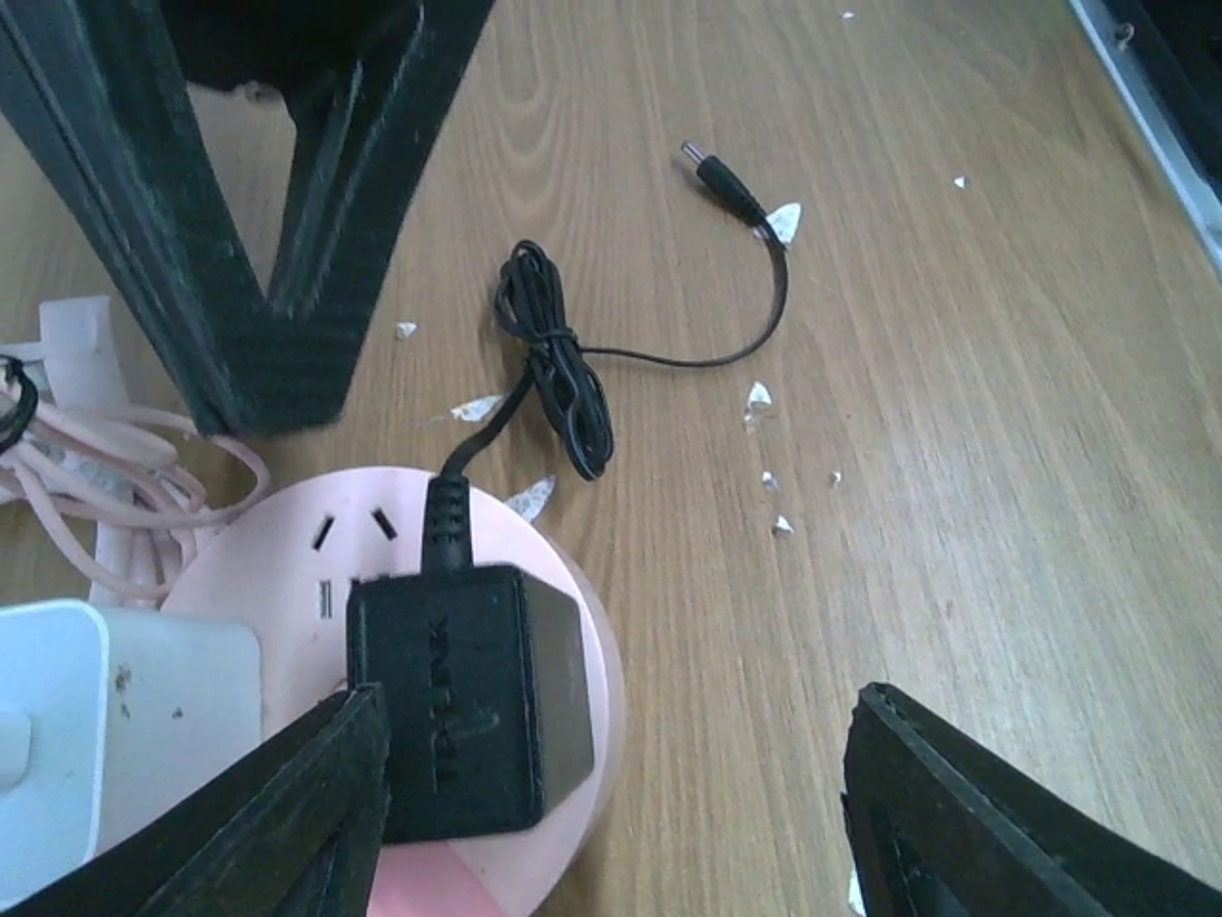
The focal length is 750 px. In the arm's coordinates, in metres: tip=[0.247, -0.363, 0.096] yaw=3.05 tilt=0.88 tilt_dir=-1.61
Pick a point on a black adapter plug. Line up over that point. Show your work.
Black adapter plug: at (459, 698)
Where the gripper would land: (639, 768)
Error right in the picture ≈ -0.019 m
Error up in the picture ≈ 0.004 m
Picture right, in the arm's axes = (cos(yaw), sin(yaw)) = (cos(3.05), sin(3.05)) = (-0.996, 0.091)
Picture up, in the arm's axes = (-sin(yaw), cos(yaw)) = (-0.091, -0.996)
Move = error right × picture right + error up × picture up = -0.019 × (-0.996, 0.091) + 0.004 × (-0.091, -0.996) = (0.019, -0.006) m
New position = tip + move = (0.247, -0.363) + (0.019, -0.006) = (0.266, -0.369) m
Length of the move = √(0.019² + (-0.006)²) = 0.01992 m
Lined up to begin with (within 0.02 m)? 0.01992 < 0.02, so yes
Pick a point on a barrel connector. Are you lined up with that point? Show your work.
Barrel connector: at (726, 182)
Where the gripper would land: (639, 768)
Error right in the picture ≈ 0.032 m
Error up in the picture ≈ 0.170 m
Picture right, in the arm's axes = (cos(yaw), sin(yaw)) = (cos(3.05), sin(3.05)) = (-0.996, 0.091)
Picture up, in the arm's axes = (-sin(yaw), cos(yaw)) = (-0.091, -0.996)
Move = error right × picture right + error up × picture up = 0.032 × (-0.996, 0.091) + 0.170 × (-0.091, -0.996) = (-0.047, -0.166) m
New position = tip + move = (0.247, -0.363) + (-0.047, -0.166) = (0.200, -0.529) m
Length of the move = √((-0.047)² + (-0.166)²) = 0.173 m
Lined up (within 0.02 m)? 0.173 ≥ 0.02, so no
